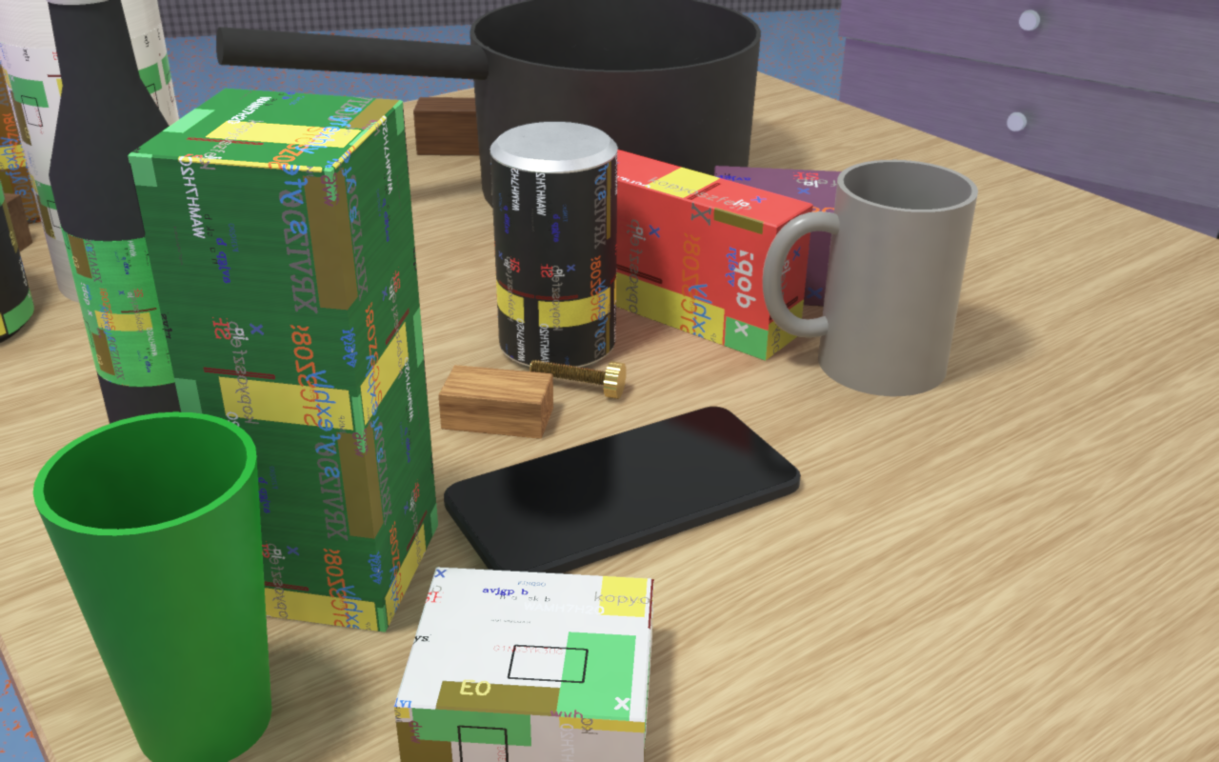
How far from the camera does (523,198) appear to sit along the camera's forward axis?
0.615 metres

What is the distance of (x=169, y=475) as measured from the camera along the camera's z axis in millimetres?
429

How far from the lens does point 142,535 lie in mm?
365

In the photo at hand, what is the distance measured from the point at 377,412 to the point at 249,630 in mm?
91

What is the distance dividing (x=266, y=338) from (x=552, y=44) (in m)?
0.563

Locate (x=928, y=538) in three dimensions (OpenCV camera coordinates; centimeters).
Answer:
(14.3, 7.1, 54.6)

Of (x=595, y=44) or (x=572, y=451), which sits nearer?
(x=572, y=451)

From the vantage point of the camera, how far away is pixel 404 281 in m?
0.471

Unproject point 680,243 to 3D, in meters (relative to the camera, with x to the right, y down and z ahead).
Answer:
(0.040, -0.077, 0.682)

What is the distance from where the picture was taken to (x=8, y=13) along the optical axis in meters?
0.645

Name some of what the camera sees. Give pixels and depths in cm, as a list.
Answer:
- bolt [591,376]: 64.3 cm

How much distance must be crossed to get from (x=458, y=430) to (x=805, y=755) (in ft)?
0.840

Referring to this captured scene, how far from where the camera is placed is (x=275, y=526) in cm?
47.2

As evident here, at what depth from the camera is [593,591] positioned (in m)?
0.471

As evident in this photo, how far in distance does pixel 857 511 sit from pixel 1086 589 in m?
0.103

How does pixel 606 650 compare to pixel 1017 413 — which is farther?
pixel 1017 413

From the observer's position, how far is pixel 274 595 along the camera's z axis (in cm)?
49.2

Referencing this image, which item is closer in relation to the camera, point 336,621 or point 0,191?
point 336,621
